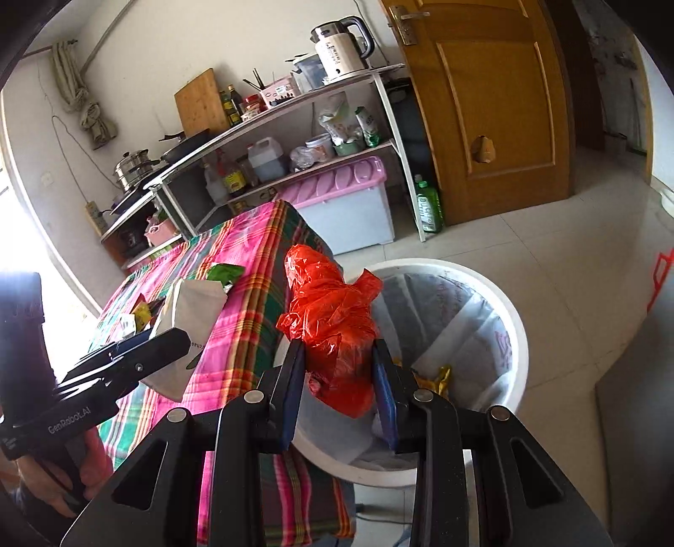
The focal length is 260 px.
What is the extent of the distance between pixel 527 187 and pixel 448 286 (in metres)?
1.093

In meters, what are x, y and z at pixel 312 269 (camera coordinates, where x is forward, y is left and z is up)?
(0.161, 0.014, 0.009)

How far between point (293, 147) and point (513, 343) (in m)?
1.352

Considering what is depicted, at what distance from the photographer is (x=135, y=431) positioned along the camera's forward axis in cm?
18.5

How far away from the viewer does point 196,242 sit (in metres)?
0.542

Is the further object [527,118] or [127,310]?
[527,118]

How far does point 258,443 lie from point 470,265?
984 mm

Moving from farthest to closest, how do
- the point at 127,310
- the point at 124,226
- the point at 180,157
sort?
the point at 124,226 > the point at 180,157 > the point at 127,310

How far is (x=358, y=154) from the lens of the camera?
1.085 meters

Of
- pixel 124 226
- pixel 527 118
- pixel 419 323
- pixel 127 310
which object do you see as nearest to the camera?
pixel 419 323

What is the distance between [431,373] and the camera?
332mm

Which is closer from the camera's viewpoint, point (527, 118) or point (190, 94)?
point (527, 118)

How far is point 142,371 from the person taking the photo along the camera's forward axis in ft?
0.366

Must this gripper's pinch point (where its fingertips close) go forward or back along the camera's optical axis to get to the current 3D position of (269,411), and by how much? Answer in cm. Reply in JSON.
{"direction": "back", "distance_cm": 5.5}

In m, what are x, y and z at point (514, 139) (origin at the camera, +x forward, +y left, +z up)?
(0.776, -0.757, 0.611)

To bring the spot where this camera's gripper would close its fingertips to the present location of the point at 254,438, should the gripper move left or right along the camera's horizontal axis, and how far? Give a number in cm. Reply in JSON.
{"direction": "left", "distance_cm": 2.4}

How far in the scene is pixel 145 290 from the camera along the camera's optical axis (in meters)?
0.470

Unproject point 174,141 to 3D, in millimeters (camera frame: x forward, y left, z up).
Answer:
(1187, 986, 869)

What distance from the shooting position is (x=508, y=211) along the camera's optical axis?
100.2 centimetres

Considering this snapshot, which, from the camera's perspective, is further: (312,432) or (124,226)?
(124,226)

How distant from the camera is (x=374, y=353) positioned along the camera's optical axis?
11.0cm

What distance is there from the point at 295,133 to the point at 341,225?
593mm

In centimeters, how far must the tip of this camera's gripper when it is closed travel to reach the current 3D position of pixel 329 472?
10.9

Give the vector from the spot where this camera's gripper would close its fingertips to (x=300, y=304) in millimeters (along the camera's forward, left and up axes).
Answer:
(8, 19, 25)

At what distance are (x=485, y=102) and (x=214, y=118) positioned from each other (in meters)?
1.271

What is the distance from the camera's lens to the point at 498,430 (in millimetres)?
57

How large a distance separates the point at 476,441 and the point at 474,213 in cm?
119.4
